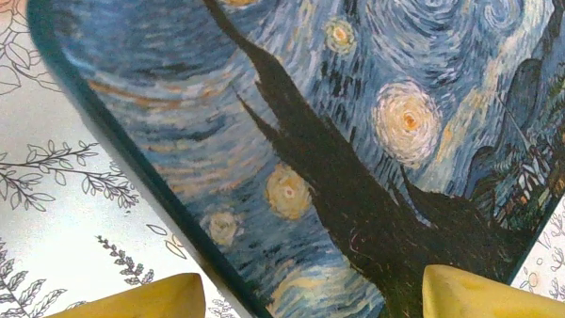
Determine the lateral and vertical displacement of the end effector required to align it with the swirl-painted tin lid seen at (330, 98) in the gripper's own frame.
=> 0.5cm to the right, 4.3cm up
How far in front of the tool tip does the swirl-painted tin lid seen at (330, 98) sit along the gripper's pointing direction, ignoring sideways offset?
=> 2.3cm
